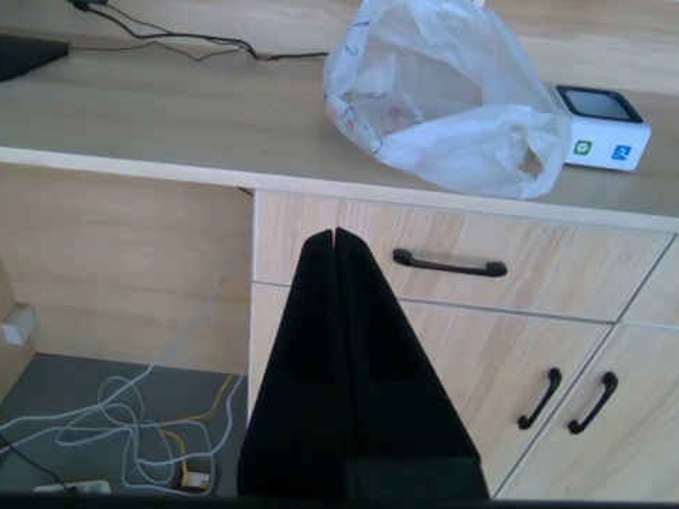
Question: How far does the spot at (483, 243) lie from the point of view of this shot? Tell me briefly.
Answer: 0.56 m or so.

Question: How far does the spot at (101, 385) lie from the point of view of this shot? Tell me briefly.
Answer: 1.36 m or so.

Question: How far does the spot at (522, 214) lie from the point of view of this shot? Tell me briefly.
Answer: 0.52 m or so.

